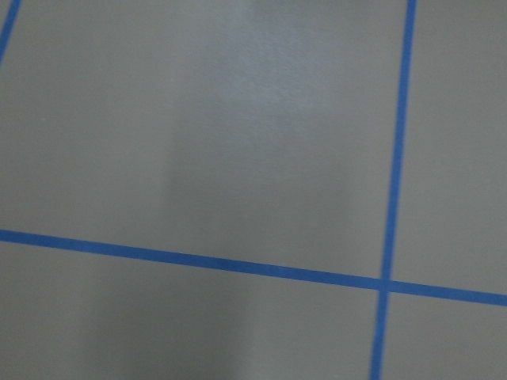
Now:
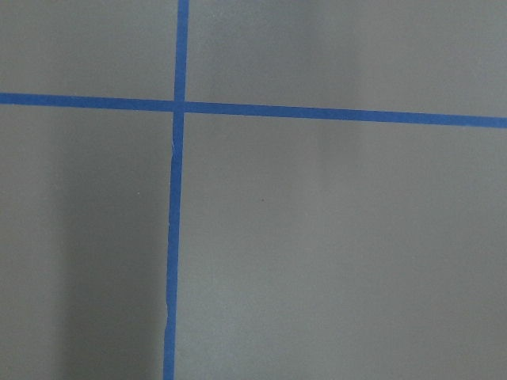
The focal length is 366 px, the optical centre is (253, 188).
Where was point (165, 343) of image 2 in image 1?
out of view
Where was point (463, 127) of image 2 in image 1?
out of view
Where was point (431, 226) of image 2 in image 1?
out of view
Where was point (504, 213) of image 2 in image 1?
out of view
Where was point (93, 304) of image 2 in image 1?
out of view
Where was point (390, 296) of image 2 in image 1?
out of view
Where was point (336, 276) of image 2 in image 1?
out of view
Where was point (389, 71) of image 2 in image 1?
out of view
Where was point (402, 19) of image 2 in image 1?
out of view
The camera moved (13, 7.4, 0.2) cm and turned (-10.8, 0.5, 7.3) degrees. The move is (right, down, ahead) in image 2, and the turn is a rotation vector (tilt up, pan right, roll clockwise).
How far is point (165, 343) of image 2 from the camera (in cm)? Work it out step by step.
Match in image 1: out of view, so can't triangulate
Depth by eye: about 34.8 cm
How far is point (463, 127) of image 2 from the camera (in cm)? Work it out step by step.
Match in image 1: out of view, so can't triangulate
Depth by eye: about 36.2 cm
